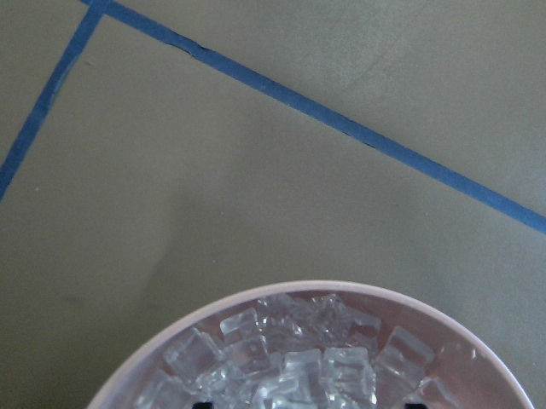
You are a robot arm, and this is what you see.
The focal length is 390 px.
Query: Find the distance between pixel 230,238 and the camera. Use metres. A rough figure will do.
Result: Pixel 230,238 sits about 0.25 m away.
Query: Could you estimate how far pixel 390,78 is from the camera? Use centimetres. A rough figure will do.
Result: 26 cm from the camera.
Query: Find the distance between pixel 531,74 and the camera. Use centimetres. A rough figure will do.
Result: It's about 26 cm away.
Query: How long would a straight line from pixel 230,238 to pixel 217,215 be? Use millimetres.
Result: The distance is about 17 mm.
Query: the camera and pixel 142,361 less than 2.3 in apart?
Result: no
